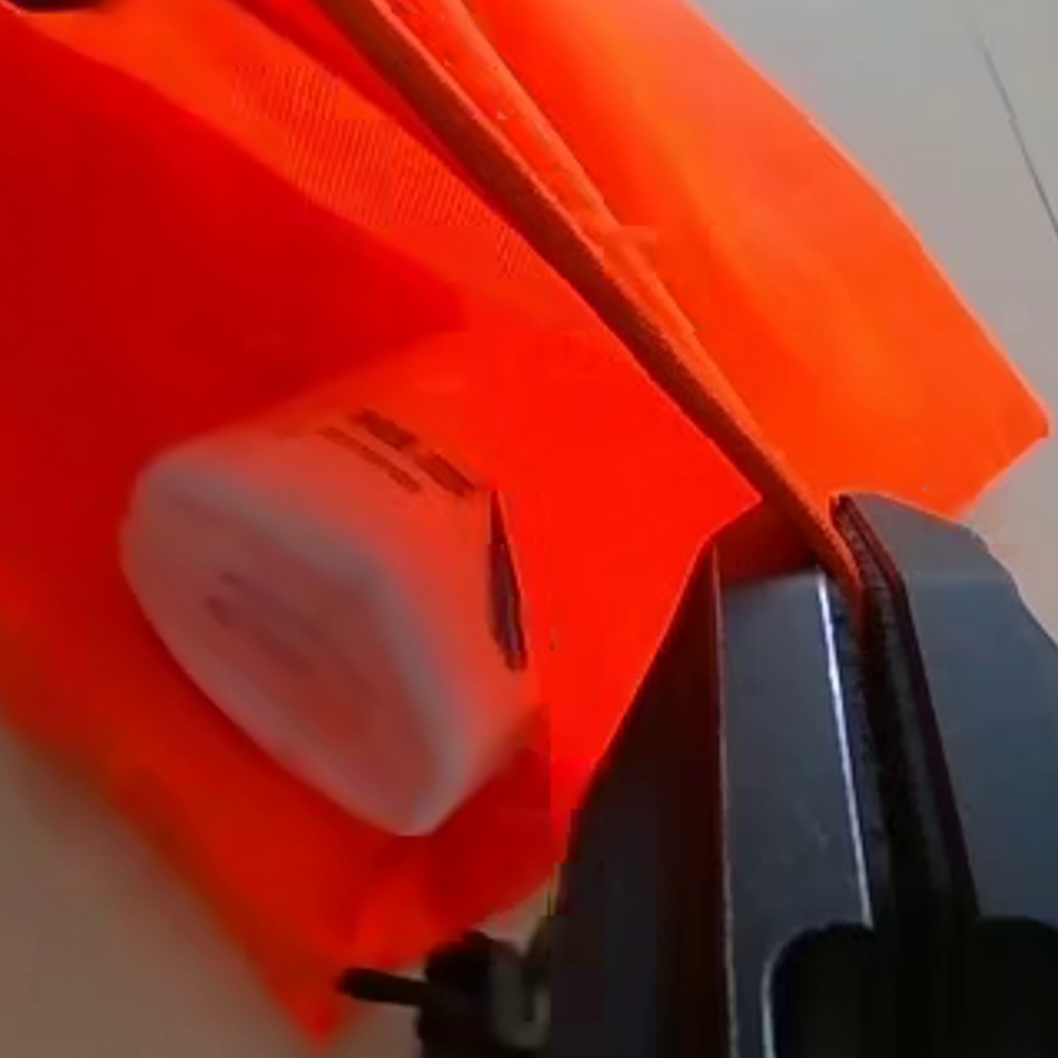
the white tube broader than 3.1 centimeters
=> yes
